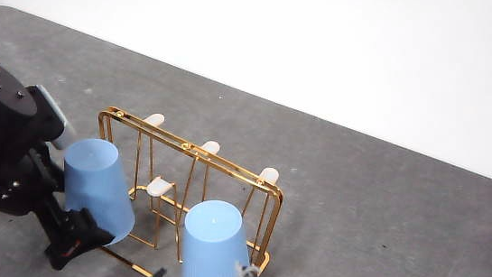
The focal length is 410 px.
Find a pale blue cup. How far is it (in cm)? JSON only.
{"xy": [96, 187], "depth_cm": 41.1}
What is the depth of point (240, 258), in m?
0.399
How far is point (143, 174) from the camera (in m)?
0.636
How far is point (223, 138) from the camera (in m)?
0.727
